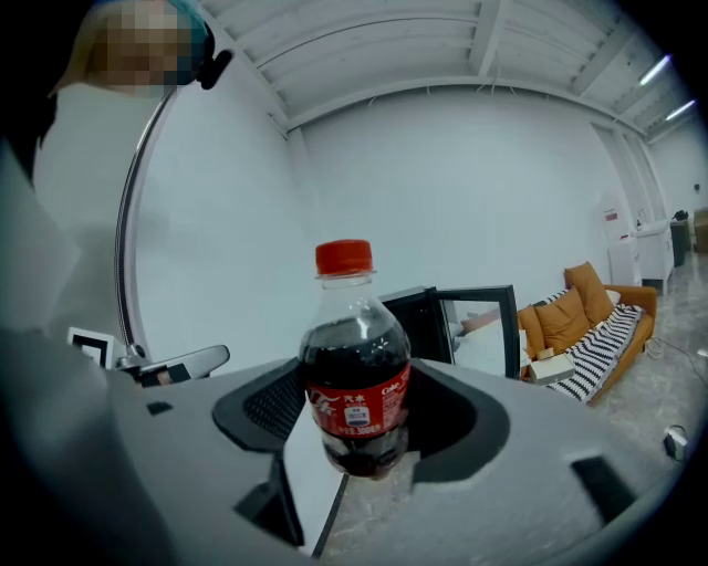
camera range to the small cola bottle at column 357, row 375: 68 mm
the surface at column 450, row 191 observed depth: 1024 mm
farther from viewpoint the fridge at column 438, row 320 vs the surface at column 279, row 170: the surface at column 279, row 170
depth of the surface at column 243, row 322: 522 mm
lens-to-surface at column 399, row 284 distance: 1132 mm
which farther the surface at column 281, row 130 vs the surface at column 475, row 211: the surface at column 281, row 130
